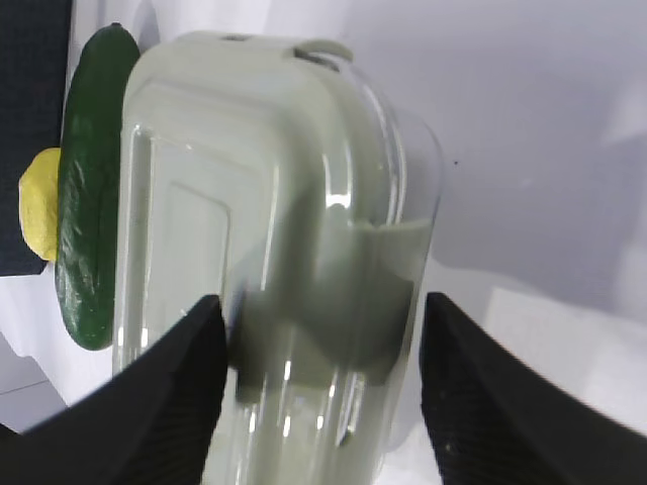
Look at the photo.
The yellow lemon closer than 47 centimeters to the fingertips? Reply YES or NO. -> YES
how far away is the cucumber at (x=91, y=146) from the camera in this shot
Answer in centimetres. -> 24.4 centimeters
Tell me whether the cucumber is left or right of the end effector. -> left
